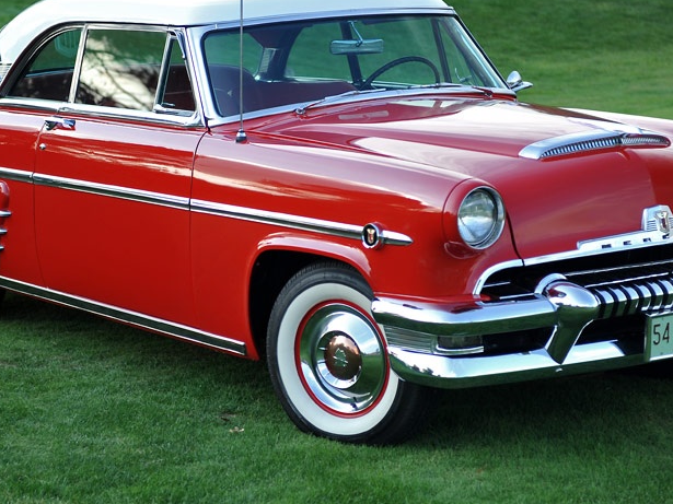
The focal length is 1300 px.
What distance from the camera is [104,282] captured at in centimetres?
554

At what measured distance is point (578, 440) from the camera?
4.71 metres

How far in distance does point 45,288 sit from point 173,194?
108cm

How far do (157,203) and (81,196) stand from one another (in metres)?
0.51

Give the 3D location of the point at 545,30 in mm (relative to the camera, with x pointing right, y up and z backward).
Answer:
(3614, 3842, -22481)

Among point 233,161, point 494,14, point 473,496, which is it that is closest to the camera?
point 473,496

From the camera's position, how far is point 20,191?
5.87 metres

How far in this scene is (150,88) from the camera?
5454mm

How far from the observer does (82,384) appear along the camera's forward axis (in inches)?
215

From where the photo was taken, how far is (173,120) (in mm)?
5251

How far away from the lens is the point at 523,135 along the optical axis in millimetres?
4774

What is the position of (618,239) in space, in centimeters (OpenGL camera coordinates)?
(97, 4, -449)

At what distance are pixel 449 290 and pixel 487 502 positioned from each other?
2.27 ft

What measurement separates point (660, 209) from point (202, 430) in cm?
186

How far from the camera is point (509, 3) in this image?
24.1 meters

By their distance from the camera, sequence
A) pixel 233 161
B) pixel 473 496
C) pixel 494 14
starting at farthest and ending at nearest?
pixel 494 14 > pixel 233 161 > pixel 473 496

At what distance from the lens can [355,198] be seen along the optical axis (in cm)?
445

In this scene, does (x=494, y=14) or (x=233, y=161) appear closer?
(x=233, y=161)

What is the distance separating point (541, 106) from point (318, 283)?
1.60 metres

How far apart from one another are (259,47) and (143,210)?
834 mm

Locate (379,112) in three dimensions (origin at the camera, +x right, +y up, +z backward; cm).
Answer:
(17, 57, -532)

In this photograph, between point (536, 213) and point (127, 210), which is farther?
point (127, 210)
